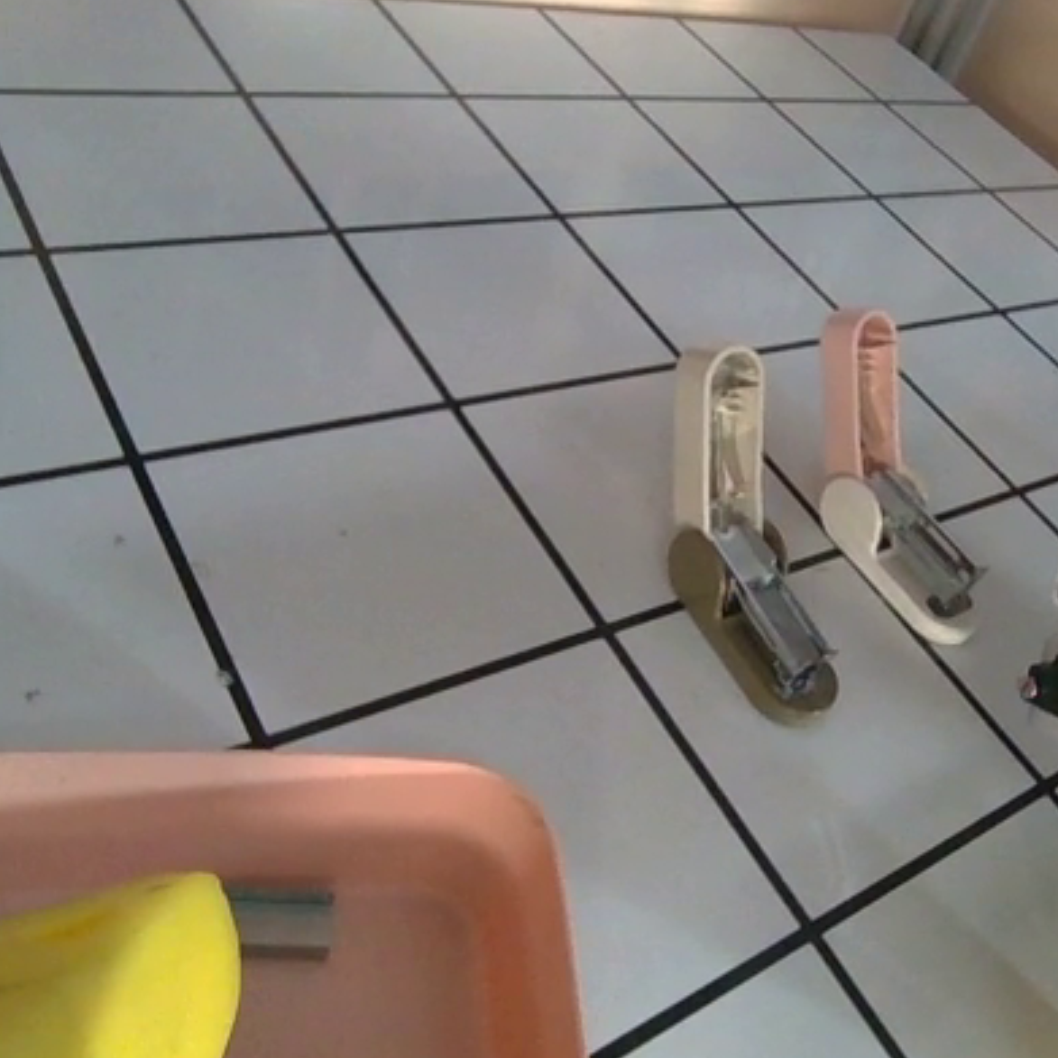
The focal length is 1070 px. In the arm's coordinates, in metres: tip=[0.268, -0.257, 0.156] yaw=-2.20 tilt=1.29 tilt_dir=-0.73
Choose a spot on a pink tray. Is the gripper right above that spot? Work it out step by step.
Pink tray: at (499, 834)
Where the gripper would land: below the picture
Gap right in the picture ≈ -0.001 m
Gap up in the picture ≈ 0.076 m
Picture right, in the arm's axes = (cos(yaw), sin(yaw)) = (cos(-2.20), sin(-2.20)) = (-0.589, -0.808)
Picture up, in the arm's axes = (-sin(yaw), cos(yaw)) = (0.808, -0.589)
Move = gap right * picture right + gap up * picture up = -0.001 * (-0.589, -0.808) + 0.076 * (0.808, -0.589) = (0.062, -0.044) m
Target = tip + move = (0.268, -0.257) + (0.062, -0.044) = (0.330, -0.301) m
Length of the move = sqrt(0.062^2 + (-0.044)^2) = 0.076 m
Lined up (within 0.02 m)? 0.076 >= 0.02, so no
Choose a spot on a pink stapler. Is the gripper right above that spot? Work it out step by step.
Pink stapler: at (869, 428)
Where the gripper would land: below the picture
Gap right in the picture ≈ 0.105 m
Gap up in the picture ≈ 0.246 m
Picture right, in the arm's axes = (cos(yaw), sin(yaw)) = (cos(-2.20), sin(-2.20)) = (-0.589, -0.808)
Picture up, in the arm's axes = (-sin(yaw), cos(yaw)) = (0.808, -0.589)
Move = gap right * picture right + gap up * picture up = 0.105 * (-0.589, -0.808) + 0.246 * (0.808, -0.589) = (0.137, -0.230) m
Target = tip + move = (0.268, -0.257) + (0.137, -0.230) = (0.405, -0.487) m
Length of the move = sqrt(0.137^2 + (-0.230)^2) = 0.268 m
Lined up (within 0.02 m)? 0.268 >= 0.02, so no
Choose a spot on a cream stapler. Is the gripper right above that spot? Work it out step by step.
Cream stapler: at (723, 469)
Where the gripper would land: below the picture
Gap right in the picture ≈ 0.048 m
Gap up in the picture ≈ 0.197 m
Picture right, in the arm's axes = (cos(yaw), sin(yaw)) = (cos(-2.20), sin(-2.20)) = (-0.589, -0.808)
Picture up, in the arm's axes = (-sin(yaw), cos(yaw)) = (0.808, -0.589)
Move = gap right * picture right + gap up * picture up = 0.048 * (-0.589, -0.808) + 0.197 * (0.808, -0.589) = (0.131, -0.155) m
Target = tip + move = (0.268, -0.257) + (0.131, -0.155) = (0.399, -0.412) m
Length of the move = sqrt(0.131^2 + (-0.155)^2) = 0.203 m
Lined up (within 0.02 m)? 0.203 >= 0.02, so no
